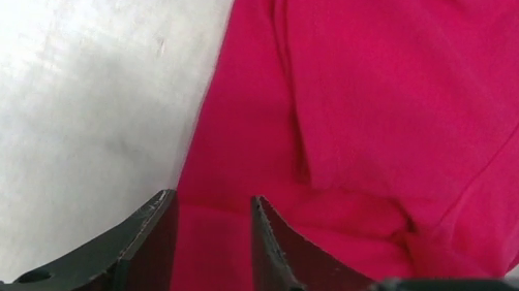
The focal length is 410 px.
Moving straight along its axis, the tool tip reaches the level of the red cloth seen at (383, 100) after 2.4 inches.
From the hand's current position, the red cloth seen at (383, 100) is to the right.
